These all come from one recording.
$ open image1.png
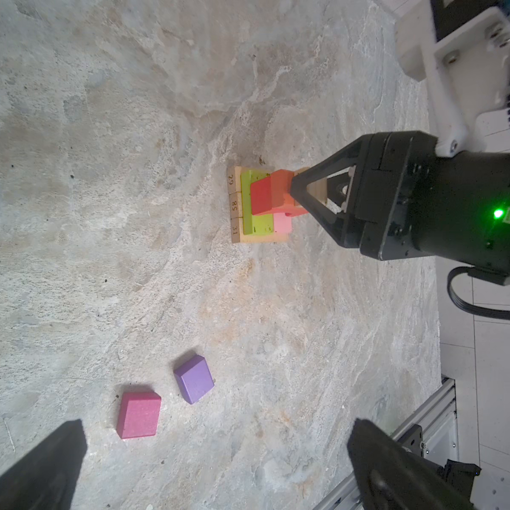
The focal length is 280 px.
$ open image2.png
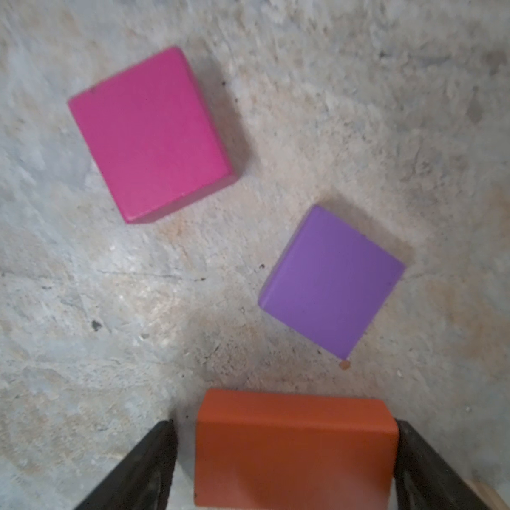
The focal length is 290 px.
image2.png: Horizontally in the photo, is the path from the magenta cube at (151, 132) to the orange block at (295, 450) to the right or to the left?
right

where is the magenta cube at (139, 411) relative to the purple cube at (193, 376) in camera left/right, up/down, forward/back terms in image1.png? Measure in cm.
4.2 cm left, then 1.7 cm down, then 3.1 cm back

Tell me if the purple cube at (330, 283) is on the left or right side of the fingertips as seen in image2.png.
right

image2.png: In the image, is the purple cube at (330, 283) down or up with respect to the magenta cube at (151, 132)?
down

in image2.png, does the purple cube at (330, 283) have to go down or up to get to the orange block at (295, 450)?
down

